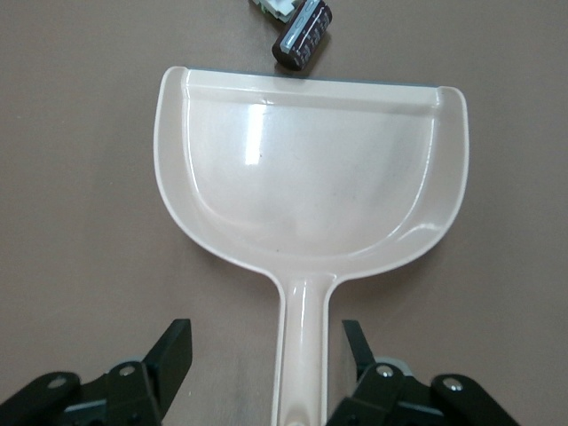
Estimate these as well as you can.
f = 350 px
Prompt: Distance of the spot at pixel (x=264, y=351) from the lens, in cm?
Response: 26.2cm.

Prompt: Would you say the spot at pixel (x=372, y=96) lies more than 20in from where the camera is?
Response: No.

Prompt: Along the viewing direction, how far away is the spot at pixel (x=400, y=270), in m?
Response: 0.272m.

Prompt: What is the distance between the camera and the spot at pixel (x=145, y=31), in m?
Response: 0.299m.

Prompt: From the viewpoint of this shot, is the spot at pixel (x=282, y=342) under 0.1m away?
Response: No.

